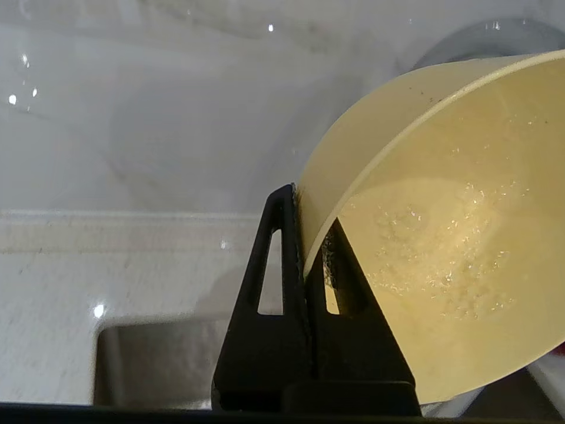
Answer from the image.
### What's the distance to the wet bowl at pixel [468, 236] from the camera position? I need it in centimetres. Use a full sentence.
The distance from the camera to the wet bowl at pixel [468, 236] is 16.2 centimetres.

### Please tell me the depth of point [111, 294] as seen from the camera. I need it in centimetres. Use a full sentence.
The range from the camera to point [111, 294] is 38.2 centimetres.

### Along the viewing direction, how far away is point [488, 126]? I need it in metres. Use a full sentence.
Measured from the camera, point [488, 126] is 0.140 metres away.

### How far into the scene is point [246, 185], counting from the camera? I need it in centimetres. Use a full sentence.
Along the camera's viewing axis, point [246, 185] is 47.1 centimetres out.

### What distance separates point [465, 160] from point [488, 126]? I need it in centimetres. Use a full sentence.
Point [465, 160] and point [488, 126] sit about 1.5 centimetres from each other.

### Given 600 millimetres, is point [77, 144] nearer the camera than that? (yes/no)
yes

